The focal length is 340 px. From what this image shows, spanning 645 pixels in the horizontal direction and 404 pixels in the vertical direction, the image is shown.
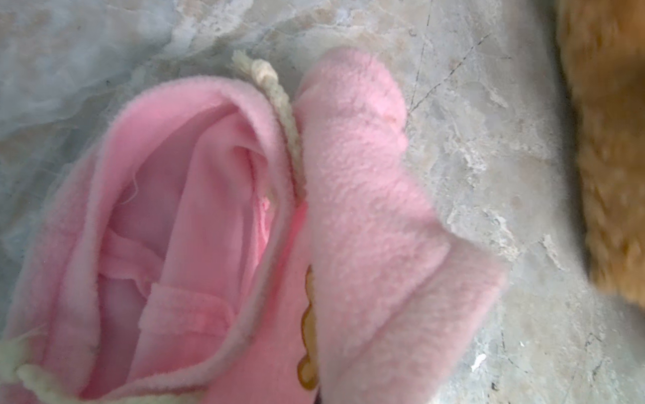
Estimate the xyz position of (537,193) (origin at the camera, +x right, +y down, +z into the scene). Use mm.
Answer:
(132, -5, 202)

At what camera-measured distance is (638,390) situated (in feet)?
0.709

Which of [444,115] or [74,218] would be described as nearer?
[74,218]

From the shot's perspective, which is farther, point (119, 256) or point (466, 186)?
point (466, 186)

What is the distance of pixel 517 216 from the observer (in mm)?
195

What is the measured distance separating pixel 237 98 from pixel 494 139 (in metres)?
0.152

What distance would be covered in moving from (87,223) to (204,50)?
0.259 feet

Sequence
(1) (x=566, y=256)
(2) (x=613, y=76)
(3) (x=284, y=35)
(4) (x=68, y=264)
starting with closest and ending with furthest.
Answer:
(4) (x=68, y=264) → (3) (x=284, y=35) → (2) (x=613, y=76) → (1) (x=566, y=256)

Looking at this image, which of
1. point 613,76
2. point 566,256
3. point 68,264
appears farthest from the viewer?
point 566,256

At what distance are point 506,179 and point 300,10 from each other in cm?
14.3

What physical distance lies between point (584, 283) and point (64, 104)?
0.938ft

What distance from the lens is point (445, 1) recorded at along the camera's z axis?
19.2 cm

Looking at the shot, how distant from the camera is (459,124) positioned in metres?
0.187

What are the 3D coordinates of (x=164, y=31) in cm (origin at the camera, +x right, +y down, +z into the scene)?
(-6.5, -6.5, 14.2)

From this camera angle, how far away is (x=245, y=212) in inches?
5.26

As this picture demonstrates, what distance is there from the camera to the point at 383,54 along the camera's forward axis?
0.574 feet

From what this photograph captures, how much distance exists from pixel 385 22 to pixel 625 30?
12.8 cm

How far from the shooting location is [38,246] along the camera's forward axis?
0.115 m

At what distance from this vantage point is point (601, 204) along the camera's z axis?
19.3 centimetres

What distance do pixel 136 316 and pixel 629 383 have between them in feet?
0.960

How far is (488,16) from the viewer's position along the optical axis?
20.1 centimetres

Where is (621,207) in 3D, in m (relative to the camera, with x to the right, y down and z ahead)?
(0.169, 0.003, 0.185)

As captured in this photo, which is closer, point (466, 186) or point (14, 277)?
point (14, 277)
